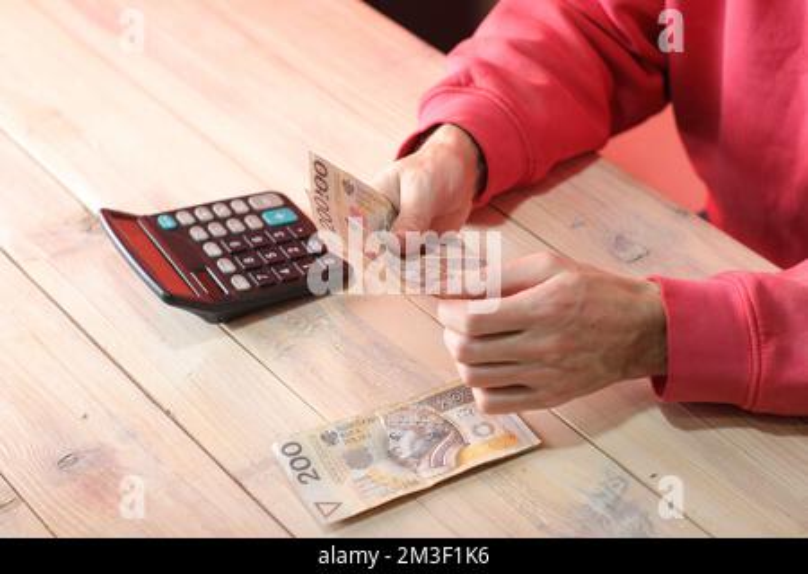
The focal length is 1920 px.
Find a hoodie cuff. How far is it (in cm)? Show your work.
Location: (483, 133)
Edges: (426, 95), (528, 173)
Span in pixels = √((528 − 426)² + (173 − 95)²) = 128 px
Physical span ≈ 8.3 cm
Depth = focal length × physical span / span in pixels = 1920 × 8.3 / 128 = 124.5 cm
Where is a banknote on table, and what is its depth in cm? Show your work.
Location: (395, 451)
Edges: (289, 478), (521, 420)
Span in pixels = √((521 − 289)² + (478 − 420)²) = 239 px
Physical span ≈ 13.3 cm
Depth = focal length × physical span / span in pixels = 1920 × 13.3 / 239 = 106.8 cm
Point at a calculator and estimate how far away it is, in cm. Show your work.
Location: (223, 253)
Edges: (115, 244), (345, 264)
Span in pixels = √((345 − 115)² + (264 − 244)²) = 231 px
Physical span ≈ 14.0 cm
Depth = focal length × physical span / span in pixels = 1920 × 14.0 / 231 = 116.4 cm
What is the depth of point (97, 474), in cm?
104.6
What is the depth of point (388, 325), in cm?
115.0
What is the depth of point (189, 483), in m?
1.043
